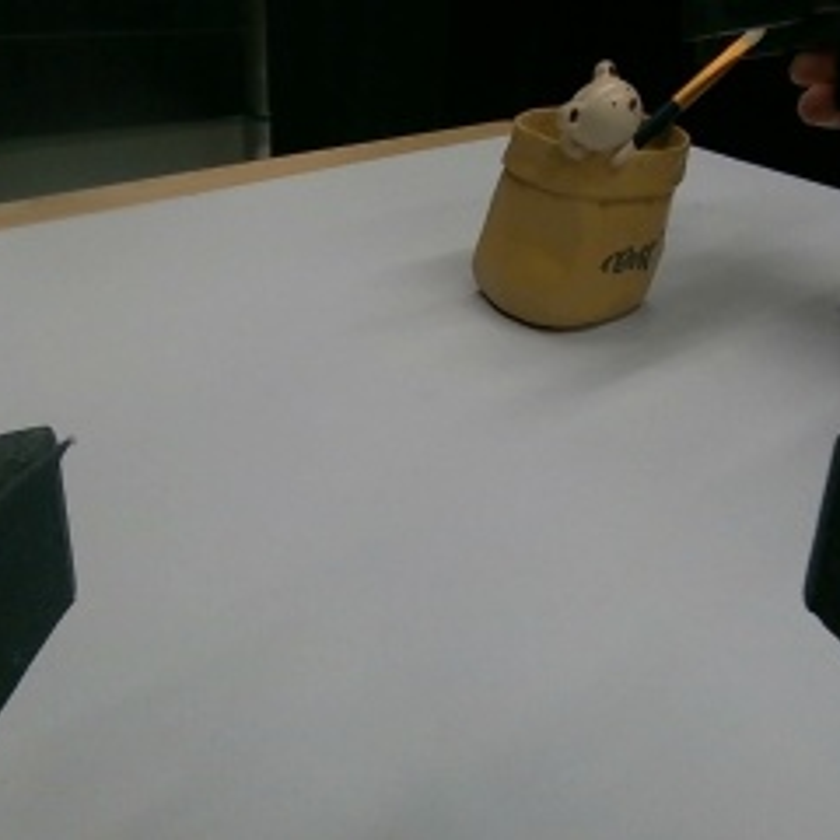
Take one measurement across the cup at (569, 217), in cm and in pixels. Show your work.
True size ≈ 7.4 cm
Edges: (496, 198), (661, 241)
Apparent size = √((661 - 496)² + (241 - 198)²) = 171 px
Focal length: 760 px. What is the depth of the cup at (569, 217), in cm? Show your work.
Distance from the camera = focal length × true size / apparent size = 760 × 7.4 / 171 = 32.9 cm
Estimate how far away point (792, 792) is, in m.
0.167
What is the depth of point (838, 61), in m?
0.309
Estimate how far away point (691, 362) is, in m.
0.322
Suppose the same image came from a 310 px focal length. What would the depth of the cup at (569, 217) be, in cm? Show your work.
Distance from the camera = focal length × true size / apparent size = 310 × 7.4 / 171 = 13.4 cm
